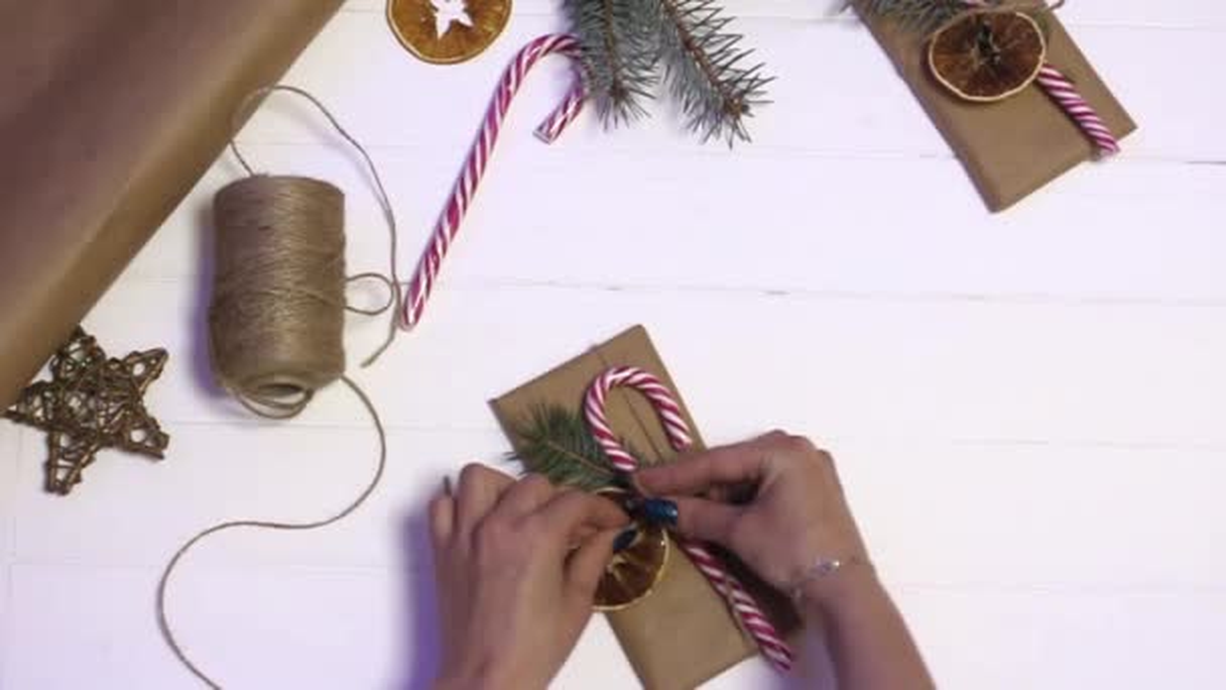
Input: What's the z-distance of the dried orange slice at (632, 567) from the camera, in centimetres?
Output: Approx. 80.4 cm
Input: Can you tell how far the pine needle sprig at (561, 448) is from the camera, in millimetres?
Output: Approx. 813 mm
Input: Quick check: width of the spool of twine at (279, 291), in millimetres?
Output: Approx. 58 mm
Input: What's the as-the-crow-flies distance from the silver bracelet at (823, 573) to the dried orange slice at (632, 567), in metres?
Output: Approx. 0.092 m
